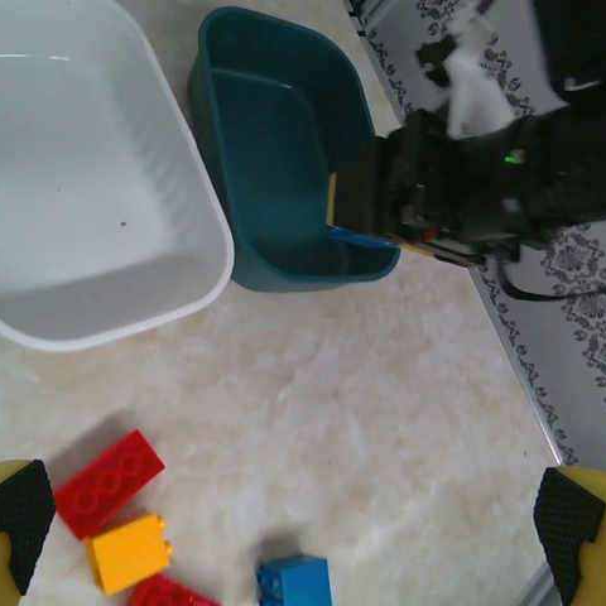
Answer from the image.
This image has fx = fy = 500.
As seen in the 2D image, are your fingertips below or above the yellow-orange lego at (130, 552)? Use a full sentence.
The fingertips appear above the yellow-orange lego at (130, 552) in the 2D image.

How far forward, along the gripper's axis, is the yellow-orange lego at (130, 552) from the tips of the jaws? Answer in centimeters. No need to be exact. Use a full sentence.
Looking down the gripper's axis, the fingertips are behind the yellow-orange lego at (130, 552) by 12 cm.

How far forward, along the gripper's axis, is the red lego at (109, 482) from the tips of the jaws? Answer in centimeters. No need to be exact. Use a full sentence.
Looking down the gripper's axis, the fingertips are behind the red lego at (109, 482) by 15 cm.

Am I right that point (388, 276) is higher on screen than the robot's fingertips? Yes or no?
Yes.

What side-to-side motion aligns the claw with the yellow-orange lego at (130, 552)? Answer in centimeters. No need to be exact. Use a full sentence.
The horizontal offset in the image from the tool tip to the yellow-orange lego at (130, 552) is 9 cm to the left.

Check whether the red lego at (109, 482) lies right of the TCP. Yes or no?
No

